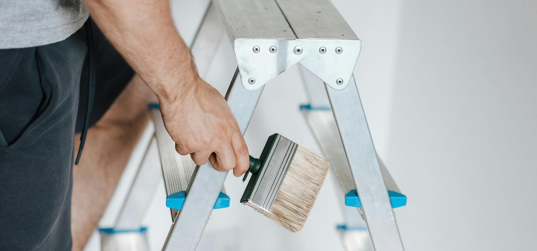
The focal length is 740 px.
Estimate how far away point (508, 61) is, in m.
1.104
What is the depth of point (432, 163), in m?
1.340
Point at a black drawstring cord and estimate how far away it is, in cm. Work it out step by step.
Location: (89, 86)
Endpoints: (78, 164), (91, 19)
Span in pixels = sqrt((91 - 78)^2 + (164 - 19)^2) = 146 px
True span ≈ 21.5 cm
Depth = focal length * true span / span in pixels = 740 * 21.5 / 146 = 109.0 cm
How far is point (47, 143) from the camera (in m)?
0.971
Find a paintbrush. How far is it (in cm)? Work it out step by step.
Location: (284, 181)
Endpoints: (279, 223), (290, 141)
Span in pixels = sqrt((290 - 279)^2 + (223 - 141)^2) = 83 px
True span ≈ 10.9 cm
Depth = focal length * true span / span in pixels = 740 * 10.9 / 83 = 97.2 cm
